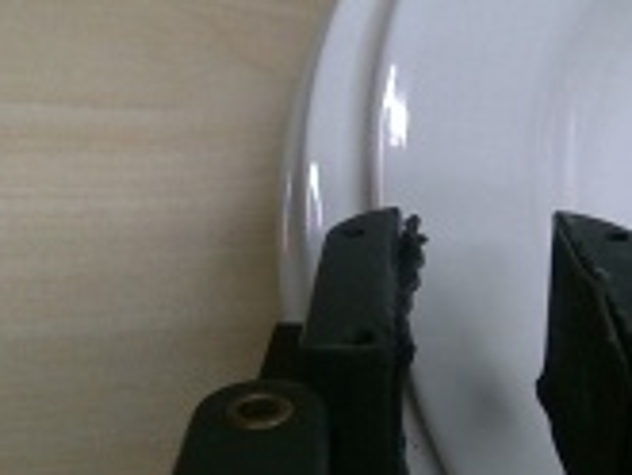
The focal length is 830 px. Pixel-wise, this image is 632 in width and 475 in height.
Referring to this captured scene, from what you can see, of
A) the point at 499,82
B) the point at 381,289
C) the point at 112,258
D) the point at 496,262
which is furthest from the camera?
the point at 112,258

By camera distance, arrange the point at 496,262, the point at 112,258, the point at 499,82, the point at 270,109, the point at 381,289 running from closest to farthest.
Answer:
the point at 381,289 → the point at 496,262 → the point at 499,82 → the point at 112,258 → the point at 270,109

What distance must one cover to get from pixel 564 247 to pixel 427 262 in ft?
0.068

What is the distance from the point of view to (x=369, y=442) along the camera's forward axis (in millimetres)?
75

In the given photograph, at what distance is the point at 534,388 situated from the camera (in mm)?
103

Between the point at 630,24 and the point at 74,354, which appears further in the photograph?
the point at 630,24

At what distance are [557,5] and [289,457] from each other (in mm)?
116

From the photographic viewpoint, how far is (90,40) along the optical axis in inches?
6.84

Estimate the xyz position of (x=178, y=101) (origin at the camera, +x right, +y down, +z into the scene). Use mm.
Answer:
(-27, -28, 174)

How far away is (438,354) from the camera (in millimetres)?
100

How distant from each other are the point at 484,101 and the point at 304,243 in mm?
42

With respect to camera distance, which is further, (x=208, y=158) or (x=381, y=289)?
(x=208, y=158)

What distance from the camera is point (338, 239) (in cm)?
9.5

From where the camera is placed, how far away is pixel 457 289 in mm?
108

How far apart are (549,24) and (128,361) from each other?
9.7 cm

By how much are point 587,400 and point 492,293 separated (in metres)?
0.030

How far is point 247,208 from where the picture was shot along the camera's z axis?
16.8 cm

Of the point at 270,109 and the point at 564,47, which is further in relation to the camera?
the point at 270,109

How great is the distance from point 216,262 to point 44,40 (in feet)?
0.185

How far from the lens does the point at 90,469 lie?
0.140 m

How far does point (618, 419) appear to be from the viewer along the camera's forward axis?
7.4cm

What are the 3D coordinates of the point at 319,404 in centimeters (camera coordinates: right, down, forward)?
(0.1, 1.4, 7.2)

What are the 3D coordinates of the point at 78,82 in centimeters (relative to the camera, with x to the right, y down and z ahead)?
(-4.6, -3.0, 16.9)
